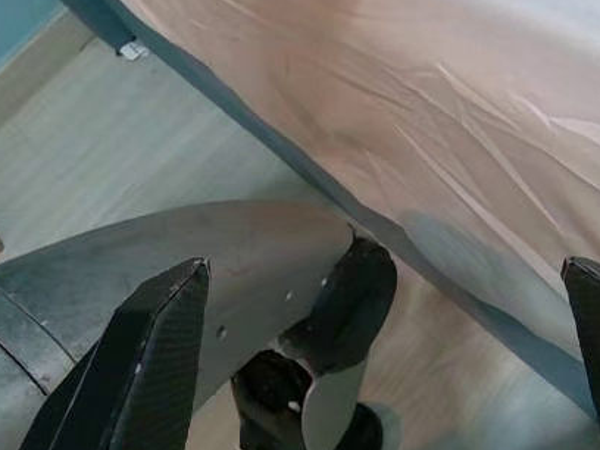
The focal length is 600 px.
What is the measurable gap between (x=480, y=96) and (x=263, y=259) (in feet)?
0.38

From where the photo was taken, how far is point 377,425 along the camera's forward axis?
0.64 metres

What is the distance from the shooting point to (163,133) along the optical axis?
949mm

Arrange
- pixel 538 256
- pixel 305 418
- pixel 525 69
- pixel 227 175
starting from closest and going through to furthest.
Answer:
pixel 525 69, pixel 538 256, pixel 305 418, pixel 227 175

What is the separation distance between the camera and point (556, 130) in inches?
7.72

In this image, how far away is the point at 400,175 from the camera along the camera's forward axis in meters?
0.33

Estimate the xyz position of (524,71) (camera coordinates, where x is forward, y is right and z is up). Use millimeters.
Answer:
(193, 75, 51)

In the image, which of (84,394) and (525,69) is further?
(525,69)

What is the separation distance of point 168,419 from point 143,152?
2.955ft

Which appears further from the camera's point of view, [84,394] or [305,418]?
[305,418]

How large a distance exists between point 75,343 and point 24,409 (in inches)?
0.91

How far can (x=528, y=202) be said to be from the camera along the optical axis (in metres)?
0.24

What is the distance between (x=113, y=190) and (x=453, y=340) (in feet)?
1.86

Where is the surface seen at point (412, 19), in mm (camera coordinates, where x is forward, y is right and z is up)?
(228, 44, 80)

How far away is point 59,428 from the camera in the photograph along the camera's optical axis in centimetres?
7.3

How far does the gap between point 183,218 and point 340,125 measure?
0.11 m

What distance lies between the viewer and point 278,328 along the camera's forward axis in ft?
0.99

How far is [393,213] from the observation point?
381mm

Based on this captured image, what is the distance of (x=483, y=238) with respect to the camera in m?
0.31

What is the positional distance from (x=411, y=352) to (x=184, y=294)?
596 mm

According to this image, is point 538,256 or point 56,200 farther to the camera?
point 56,200

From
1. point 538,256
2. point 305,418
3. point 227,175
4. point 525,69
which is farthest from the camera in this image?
point 227,175

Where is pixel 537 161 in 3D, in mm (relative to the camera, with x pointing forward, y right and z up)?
(214, 88, 24)
